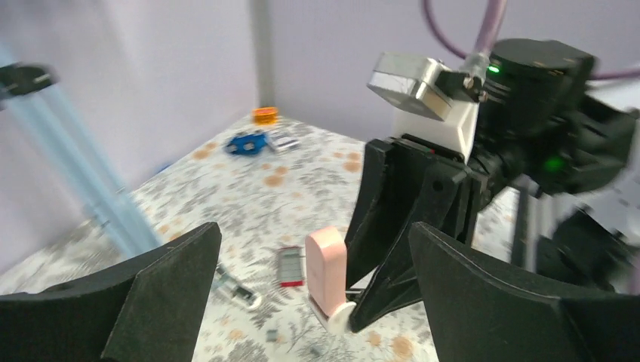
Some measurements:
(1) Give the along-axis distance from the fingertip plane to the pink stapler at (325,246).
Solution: 5 millimetres.
